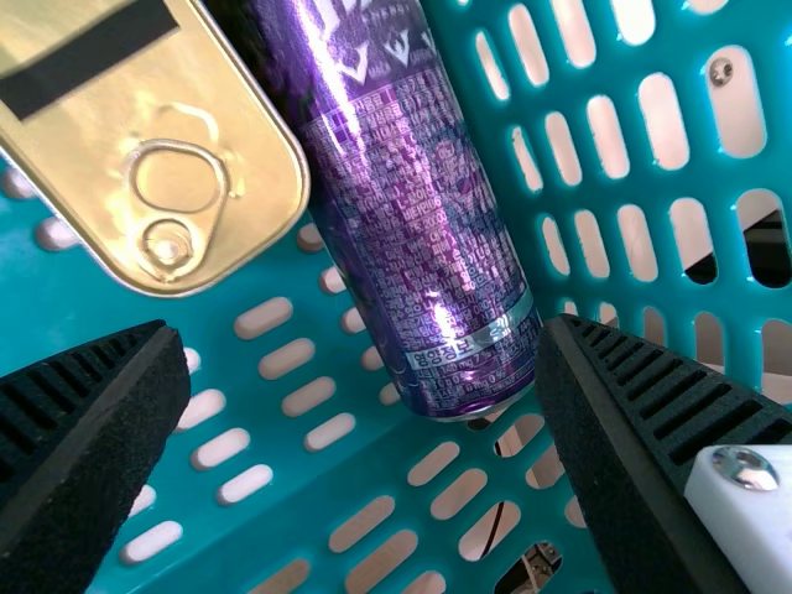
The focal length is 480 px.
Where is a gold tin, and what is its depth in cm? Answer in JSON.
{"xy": [139, 124], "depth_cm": 11.4}
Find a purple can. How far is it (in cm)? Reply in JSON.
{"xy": [402, 207], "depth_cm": 13.3}
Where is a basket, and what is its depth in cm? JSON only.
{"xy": [295, 444], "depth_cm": 18.8}
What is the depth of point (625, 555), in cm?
7.2
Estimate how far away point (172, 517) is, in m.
0.175
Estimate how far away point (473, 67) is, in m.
0.169
